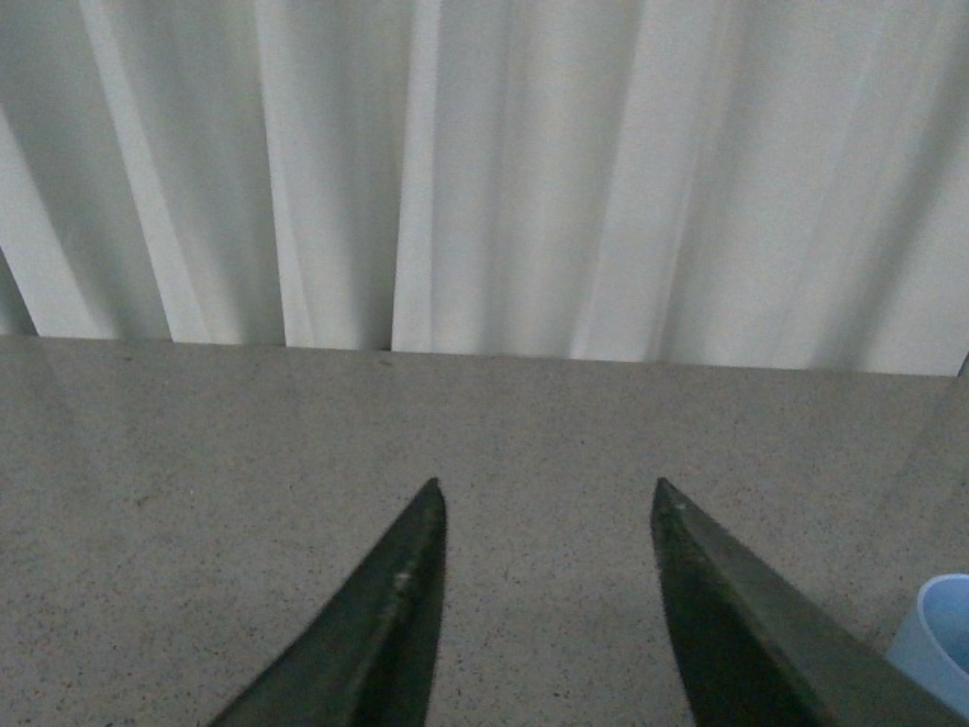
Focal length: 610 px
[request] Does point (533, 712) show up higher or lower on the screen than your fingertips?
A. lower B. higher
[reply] A
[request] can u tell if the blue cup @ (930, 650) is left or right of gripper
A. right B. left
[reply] A
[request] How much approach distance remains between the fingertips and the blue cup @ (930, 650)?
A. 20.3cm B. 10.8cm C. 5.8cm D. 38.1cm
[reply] B
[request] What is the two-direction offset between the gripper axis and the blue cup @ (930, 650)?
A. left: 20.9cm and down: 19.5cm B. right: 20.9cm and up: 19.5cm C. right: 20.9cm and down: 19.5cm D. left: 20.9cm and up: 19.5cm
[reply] C
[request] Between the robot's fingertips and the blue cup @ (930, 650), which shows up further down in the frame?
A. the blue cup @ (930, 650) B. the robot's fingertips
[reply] A
